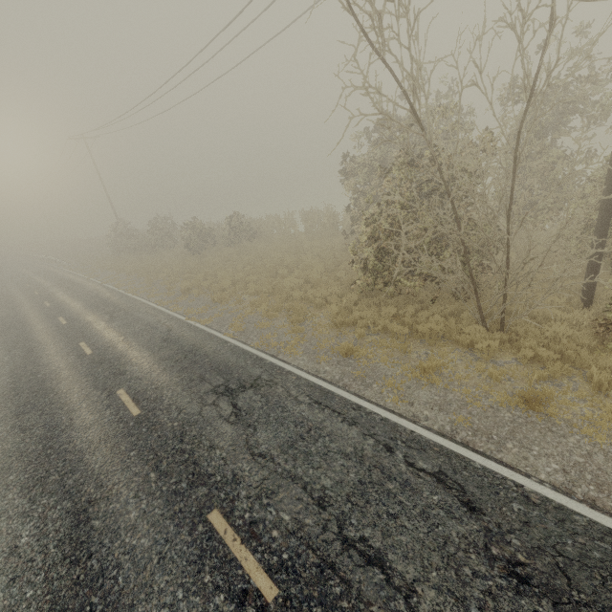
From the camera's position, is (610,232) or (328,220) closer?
(610,232)

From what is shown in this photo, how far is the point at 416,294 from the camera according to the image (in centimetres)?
1073

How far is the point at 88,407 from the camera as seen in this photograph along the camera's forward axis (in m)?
8.92

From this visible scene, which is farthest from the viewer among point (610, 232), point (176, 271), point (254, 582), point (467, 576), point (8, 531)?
point (176, 271)

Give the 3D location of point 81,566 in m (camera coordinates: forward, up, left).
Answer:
(5.01, -4.27, 3.67)

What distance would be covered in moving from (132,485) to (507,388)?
26.9 feet

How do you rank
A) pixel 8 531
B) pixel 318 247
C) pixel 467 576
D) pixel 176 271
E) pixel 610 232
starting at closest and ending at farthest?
1. pixel 467 576
2. pixel 8 531
3. pixel 610 232
4. pixel 318 247
5. pixel 176 271

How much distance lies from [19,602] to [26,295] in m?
27.6

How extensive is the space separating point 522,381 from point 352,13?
8131 millimetres

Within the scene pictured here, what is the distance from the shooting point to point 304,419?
689cm

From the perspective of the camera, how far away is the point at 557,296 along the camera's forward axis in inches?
346

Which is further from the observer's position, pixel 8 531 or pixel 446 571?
pixel 8 531

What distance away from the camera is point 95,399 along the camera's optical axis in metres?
9.25

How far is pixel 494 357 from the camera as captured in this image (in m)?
7.77

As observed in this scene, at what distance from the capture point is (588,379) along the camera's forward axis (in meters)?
6.55

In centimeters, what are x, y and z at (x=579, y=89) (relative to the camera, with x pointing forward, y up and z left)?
(1055, 747, -942)

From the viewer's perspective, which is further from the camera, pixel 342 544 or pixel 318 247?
pixel 318 247

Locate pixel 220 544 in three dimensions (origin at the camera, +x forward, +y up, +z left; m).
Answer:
(4.84, -3.77, 1.35)

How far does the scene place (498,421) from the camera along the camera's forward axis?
6105 mm

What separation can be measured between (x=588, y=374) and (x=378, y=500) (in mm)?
5376

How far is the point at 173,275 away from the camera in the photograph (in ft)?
68.2
